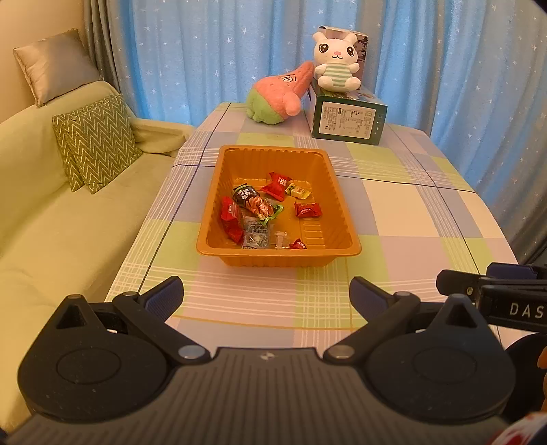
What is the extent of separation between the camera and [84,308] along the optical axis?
0.070 metres

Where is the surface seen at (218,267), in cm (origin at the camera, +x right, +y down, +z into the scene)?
(-7.1, 7.4, 36.8)

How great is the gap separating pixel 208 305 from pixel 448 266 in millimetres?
416

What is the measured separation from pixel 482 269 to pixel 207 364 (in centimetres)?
54.8

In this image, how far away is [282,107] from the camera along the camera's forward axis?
66.8 cm

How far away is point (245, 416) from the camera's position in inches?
1.55

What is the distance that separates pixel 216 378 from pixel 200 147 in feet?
2.042

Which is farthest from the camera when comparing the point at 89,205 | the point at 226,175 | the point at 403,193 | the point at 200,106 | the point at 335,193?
the point at 200,106

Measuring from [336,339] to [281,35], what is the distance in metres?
1.043

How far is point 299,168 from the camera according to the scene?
0.515 meters

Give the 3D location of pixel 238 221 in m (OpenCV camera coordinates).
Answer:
(-0.042, 0.007, 0.382)

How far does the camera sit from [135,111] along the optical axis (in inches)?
50.77

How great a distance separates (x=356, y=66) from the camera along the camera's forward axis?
1.896ft

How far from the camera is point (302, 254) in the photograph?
12.20 inches

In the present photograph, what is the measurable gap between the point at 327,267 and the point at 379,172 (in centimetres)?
32.6

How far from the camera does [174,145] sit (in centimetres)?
117.7

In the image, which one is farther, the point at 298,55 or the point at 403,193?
the point at 298,55

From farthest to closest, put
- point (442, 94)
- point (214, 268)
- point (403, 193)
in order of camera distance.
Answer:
1. point (442, 94)
2. point (403, 193)
3. point (214, 268)

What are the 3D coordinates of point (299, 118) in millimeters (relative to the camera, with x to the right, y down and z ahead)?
(104, -311, 770)

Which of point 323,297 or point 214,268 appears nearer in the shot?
point 323,297

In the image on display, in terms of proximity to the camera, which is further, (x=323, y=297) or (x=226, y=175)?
(x=226, y=175)

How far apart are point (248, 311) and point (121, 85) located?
1.464 m

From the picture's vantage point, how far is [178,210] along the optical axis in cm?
45.1
